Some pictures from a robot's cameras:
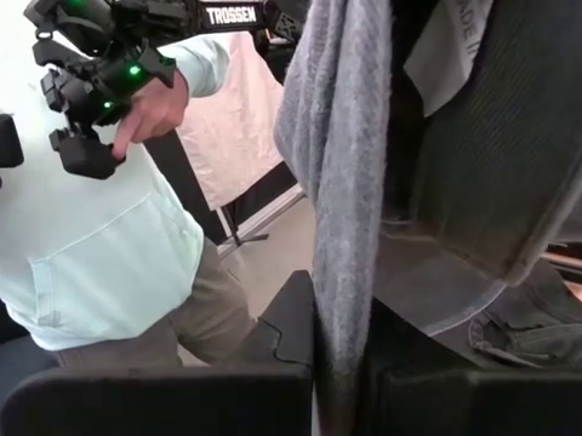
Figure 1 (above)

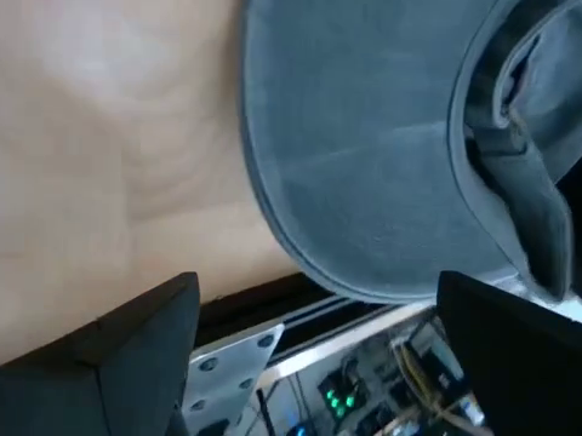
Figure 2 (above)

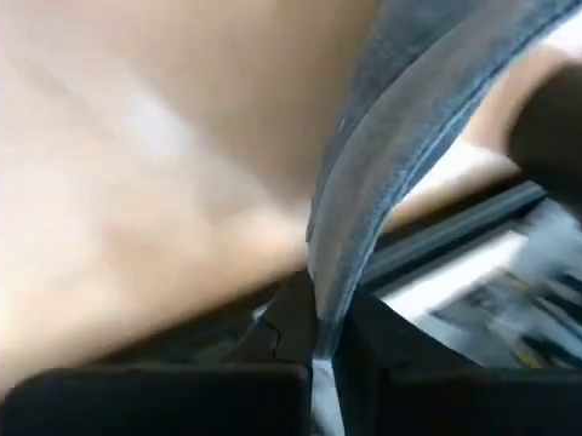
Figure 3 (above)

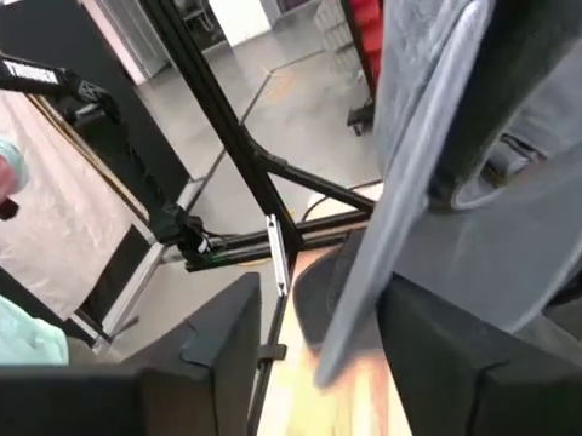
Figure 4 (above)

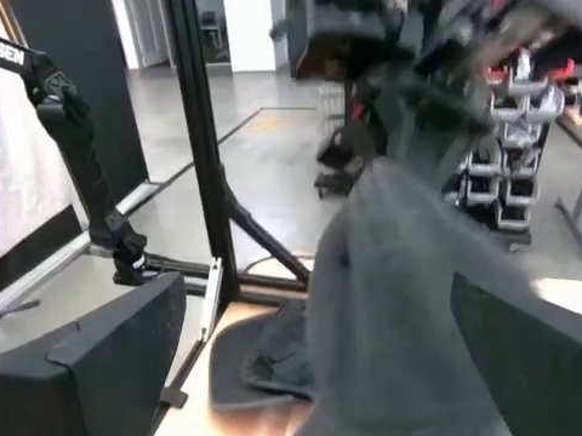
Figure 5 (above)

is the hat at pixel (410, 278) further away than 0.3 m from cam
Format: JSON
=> {"result": false}
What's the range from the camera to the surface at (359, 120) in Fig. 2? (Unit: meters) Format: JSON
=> {"result_m": 0.128}
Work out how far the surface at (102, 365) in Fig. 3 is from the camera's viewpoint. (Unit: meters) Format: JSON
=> {"result_m": 0.227}
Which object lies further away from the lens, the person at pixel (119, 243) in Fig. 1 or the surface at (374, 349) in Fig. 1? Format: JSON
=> {"result": "person at pixel (119, 243) in Fig. 1"}
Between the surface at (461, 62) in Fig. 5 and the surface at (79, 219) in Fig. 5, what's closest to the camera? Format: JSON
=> {"result": "surface at (461, 62) in Fig. 5"}
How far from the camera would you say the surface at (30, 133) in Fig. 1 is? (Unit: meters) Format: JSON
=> {"result_m": 0.503}
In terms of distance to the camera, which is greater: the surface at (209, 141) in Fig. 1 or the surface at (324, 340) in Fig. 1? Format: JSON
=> {"result": "surface at (209, 141) in Fig. 1"}
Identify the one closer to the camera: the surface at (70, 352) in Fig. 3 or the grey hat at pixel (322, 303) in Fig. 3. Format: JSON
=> {"result": "grey hat at pixel (322, 303) in Fig. 3"}
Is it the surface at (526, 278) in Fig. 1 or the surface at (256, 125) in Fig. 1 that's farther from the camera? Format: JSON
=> {"result": "surface at (256, 125) in Fig. 1"}
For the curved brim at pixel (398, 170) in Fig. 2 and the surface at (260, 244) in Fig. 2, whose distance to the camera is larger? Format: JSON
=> {"result": "surface at (260, 244) in Fig. 2"}
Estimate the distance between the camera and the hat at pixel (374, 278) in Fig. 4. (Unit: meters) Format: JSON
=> {"result_m": 0.096}
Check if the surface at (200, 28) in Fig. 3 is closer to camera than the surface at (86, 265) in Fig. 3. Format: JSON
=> {"result": true}
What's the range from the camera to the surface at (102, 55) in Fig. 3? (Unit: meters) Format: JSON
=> {"result_m": 0.136}
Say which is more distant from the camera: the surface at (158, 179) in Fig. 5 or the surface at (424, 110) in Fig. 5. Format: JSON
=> {"result": "surface at (158, 179) in Fig. 5"}
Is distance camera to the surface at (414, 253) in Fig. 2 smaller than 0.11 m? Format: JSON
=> {"result": false}
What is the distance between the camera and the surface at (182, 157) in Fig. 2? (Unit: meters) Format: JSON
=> {"result_m": 0.121}
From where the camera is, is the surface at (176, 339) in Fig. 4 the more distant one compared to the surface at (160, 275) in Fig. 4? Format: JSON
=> {"result": false}
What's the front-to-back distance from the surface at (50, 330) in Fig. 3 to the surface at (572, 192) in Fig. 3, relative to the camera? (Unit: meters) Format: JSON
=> {"result_m": 0.078}
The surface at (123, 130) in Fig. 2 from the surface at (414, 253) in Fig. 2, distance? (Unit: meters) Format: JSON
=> {"result_m": 0.112}
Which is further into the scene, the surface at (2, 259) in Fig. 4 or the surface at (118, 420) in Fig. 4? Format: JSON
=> {"result": "surface at (2, 259) in Fig. 4"}
